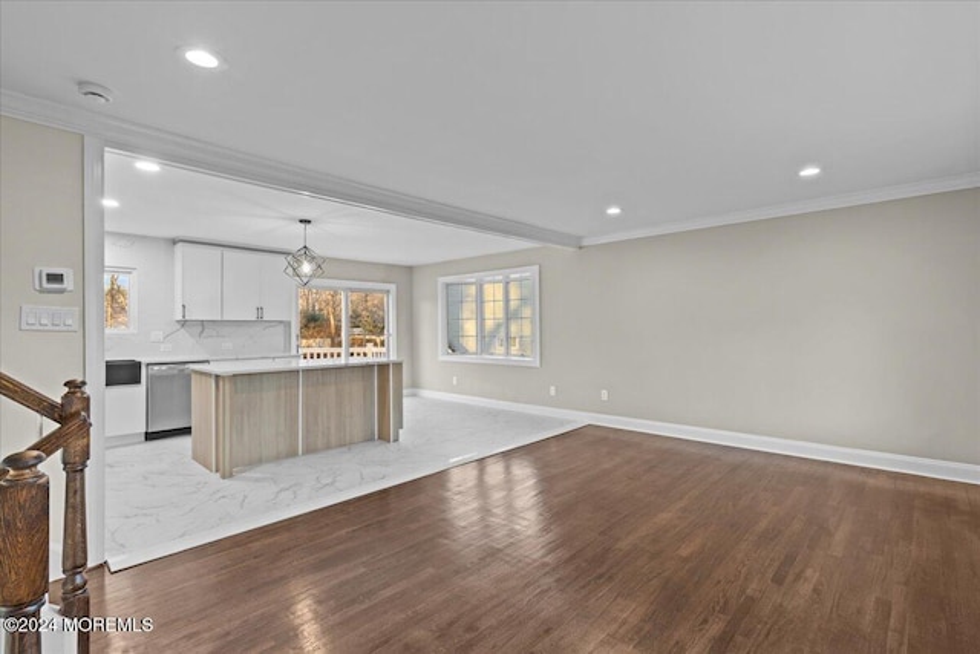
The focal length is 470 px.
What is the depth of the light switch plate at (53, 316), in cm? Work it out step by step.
Endpoints: (20, 317), (79, 319)
Physical size ≈ 31.3 cm
Size in pixels = √((79 - 20)² + (319 - 317)²) = 59 px
Depth = focal length · physical size / size in pixels = 470 · 31.3 / 59 = 249.3 cm
